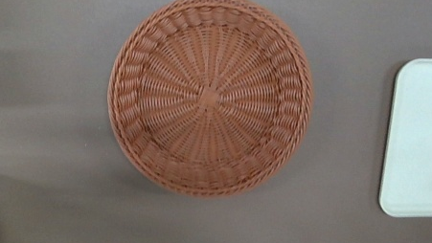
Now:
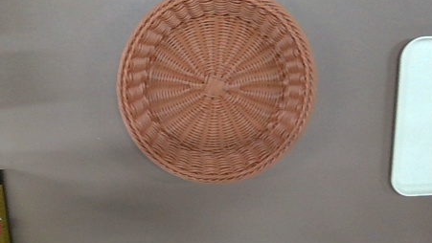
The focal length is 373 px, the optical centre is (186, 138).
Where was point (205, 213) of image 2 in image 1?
[192, 225]
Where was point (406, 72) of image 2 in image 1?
[401, 93]
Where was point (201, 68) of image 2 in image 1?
[196, 79]
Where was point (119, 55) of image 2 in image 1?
[111, 61]
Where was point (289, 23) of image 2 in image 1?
[289, 39]
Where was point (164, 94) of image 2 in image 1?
[156, 103]
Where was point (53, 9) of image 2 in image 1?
[43, 8]
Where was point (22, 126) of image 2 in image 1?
[5, 129]
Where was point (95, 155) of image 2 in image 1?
[81, 162]
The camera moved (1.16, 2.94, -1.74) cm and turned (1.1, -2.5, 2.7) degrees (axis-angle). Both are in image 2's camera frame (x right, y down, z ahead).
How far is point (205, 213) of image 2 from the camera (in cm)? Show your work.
In image 1: (192, 225)
Lens distortion: small
Without the rotation = (192, 225) rotated by (-1.1, 2.5, -2.7) degrees = (213, 232)
Disparity in y = 232 - 213 = 19 px
Pixels from centre = 232 - 138 = 94 px
Depth = (focal length * move down - pixels from centre * move ahead) / disparity = (373 * 2.94 - 94 * (-1.74)) / 19 = (1096.62 - (-163.56)) / 19 = 1260.18 / 19 = 66.3 cm
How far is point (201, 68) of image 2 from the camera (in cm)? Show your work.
In image 1: (196, 79)
Lens distortion: small
Without the rotation = (196, 79) rotated by (-1.1, 2.5, -2.7) degrees = (210, 85)
Disparity in y = 85 - 68 = 17 px
Pixels from centre = 85 - 138 = -53 px
Depth = (focal length * move down - pixels from centre * move ahead) / disparity = (373 * 2.94 - (-53) * (-1.74)) / 17 = (1096.62 - 92.22) / 17 = 1004.4 / 17 = 59.1 cm
